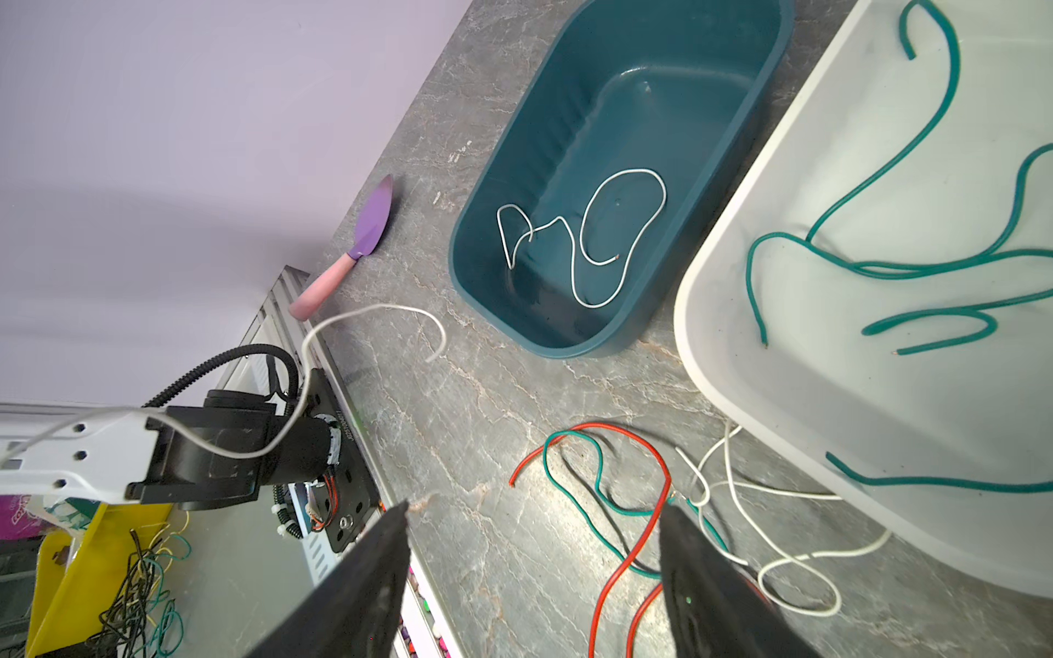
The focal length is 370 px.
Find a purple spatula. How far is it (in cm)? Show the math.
Location: (374, 213)
Edge pixels: (300, 320), (392, 195)
Size in pixels = √((392 − 300)² + (320 − 195)²) = 155 px
True size ≈ 19.3 cm
Depth = focal length × true size ÷ size in pixels = 370 × 19.3 ÷ 155 = 46.1 cm
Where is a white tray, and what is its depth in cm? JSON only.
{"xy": [949, 412], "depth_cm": 17.1}
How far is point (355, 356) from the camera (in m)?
0.439
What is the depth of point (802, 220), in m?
0.221
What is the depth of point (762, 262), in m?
0.225
